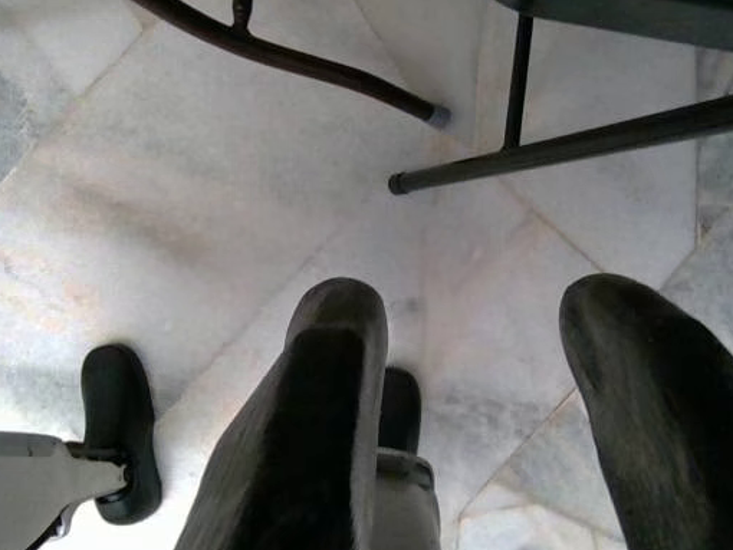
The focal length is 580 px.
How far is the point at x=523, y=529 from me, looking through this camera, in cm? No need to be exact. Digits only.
64
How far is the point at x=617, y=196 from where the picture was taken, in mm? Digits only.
649
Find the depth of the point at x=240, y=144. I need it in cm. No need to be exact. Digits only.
67
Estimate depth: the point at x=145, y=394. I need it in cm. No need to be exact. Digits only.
66
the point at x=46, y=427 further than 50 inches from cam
No.
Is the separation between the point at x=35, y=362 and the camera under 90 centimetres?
Yes.
